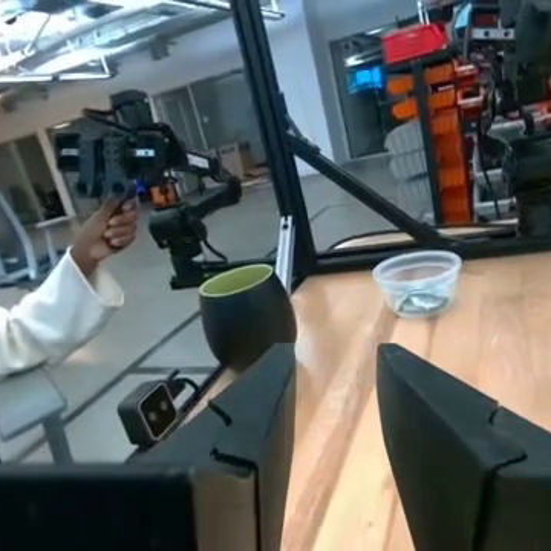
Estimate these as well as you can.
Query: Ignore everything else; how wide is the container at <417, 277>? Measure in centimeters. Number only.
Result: 8.9
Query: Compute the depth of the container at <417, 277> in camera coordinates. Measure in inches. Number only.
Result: 25.2
